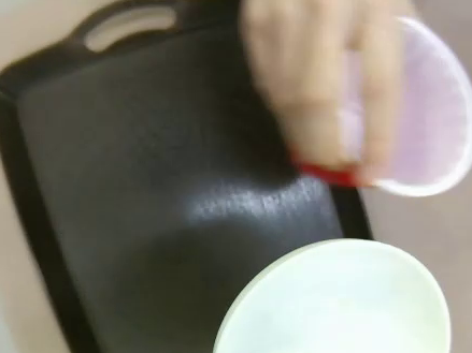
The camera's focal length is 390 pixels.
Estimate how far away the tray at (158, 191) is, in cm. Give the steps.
Actual size: about 23.7 cm
Edge pixels: (40, 267), (276, 131)
Size in the image = sqrt((276 - 40)^2 + (267 - 131)^2) = 272 px
Depth = focal length * actual size / size in the image = 390 * 23.7 / 272 = 34.0 cm
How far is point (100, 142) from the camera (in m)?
0.326
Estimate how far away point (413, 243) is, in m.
0.347
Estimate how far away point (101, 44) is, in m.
0.314
